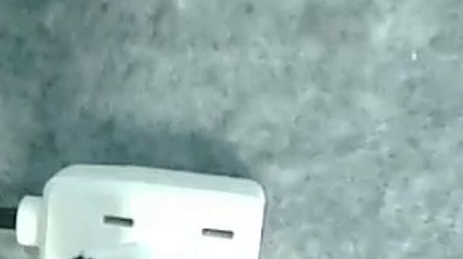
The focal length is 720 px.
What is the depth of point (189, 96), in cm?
16.8
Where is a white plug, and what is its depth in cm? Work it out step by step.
Pixel: (196, 223)
Edges: (18, 218), (258, 250)
Size in the image = √((258 - 18)² + (250 - 218)²) = 242 px
Real size ≈ 5.6 cm
Depth = focal length · real size / size in the image = 720 · 5.6 / 242 = 16.7 cm
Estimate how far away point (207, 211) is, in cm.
15.4
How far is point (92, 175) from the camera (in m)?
0.161
